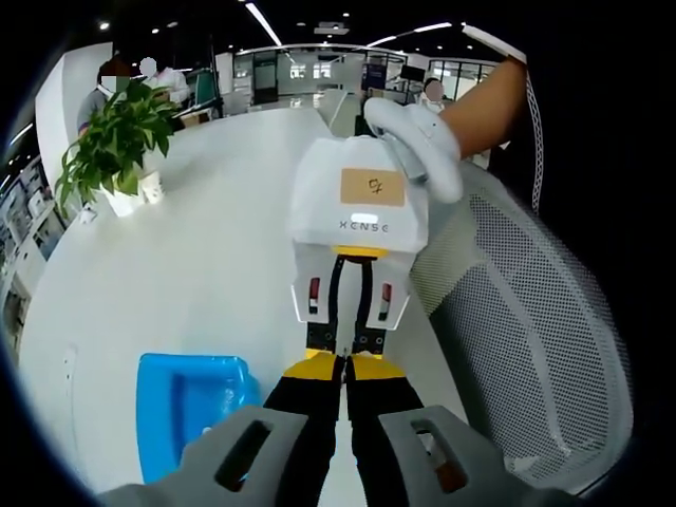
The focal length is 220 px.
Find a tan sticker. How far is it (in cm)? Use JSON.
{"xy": [362, 185], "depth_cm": 8.7}
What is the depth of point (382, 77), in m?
3.785
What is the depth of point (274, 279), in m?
0.277
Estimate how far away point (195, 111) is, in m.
1.062
